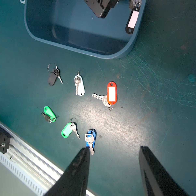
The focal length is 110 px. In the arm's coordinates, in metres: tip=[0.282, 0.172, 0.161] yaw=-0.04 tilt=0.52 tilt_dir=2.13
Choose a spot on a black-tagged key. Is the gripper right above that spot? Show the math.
Black-tagged key: at (131, 21)
Going straight down, the gripper lands at: (135, 117)
Offset right in the picture ≈ -0.008 m
Offset up in the picture ≈ 0.185 m
Picture right, in the arm's axes = (cos(yaw), sin(yaw)) = (cos(-0.04), sin(-0.04)) = (0.999, -0.040)
Picture up, in the arm's axes = (-sin(yaw), cos(yaw)) = (0.040, 0.999)
Move = offset right * picture right + offset up * picture up = -0.008 * (0.999, -0.040) + 0.185 * (0.040, 0.999) = (-0.001, 0.185) m
Target = tip + move = (0.282, 0.172) + (-0.001, 0.185) = (0.281, 0.357) m
Distance to move = sqrt((-0.001)^2 + 0.185^2) = 0.185 m
Lined up (within 0.02 m)? 0.185 >= 0.02, so no
